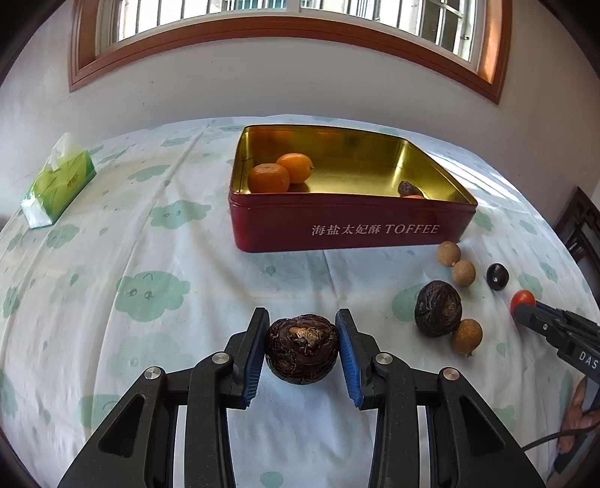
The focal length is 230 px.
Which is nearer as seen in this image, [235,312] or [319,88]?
[235,312]

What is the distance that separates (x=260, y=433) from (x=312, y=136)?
0.315 metres

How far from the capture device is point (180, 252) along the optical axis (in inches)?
6.66

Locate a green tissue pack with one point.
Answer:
[56,184]

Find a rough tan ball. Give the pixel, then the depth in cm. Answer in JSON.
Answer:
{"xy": [466, 336], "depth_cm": 11.7}

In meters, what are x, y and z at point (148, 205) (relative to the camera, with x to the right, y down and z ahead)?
(-0.168, -0.055, 0.210)

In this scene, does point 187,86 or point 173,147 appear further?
point 187,86

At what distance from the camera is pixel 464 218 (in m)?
0.184

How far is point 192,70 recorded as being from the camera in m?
0.426

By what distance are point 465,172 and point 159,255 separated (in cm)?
54.9

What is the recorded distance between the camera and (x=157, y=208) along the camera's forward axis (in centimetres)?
20.6

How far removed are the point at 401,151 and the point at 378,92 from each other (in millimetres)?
393

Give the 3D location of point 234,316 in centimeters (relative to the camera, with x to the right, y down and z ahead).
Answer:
(-4.2, 3.9, 13.8)

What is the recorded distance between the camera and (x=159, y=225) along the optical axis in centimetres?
18.9

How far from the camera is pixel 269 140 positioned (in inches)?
10.80

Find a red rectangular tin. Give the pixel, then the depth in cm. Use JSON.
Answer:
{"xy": [348, 229], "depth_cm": 17.3}

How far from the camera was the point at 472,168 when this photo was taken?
42.2cm

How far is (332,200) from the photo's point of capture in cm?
15.2

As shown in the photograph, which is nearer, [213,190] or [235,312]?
[235,312]

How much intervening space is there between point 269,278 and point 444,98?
2.635ft
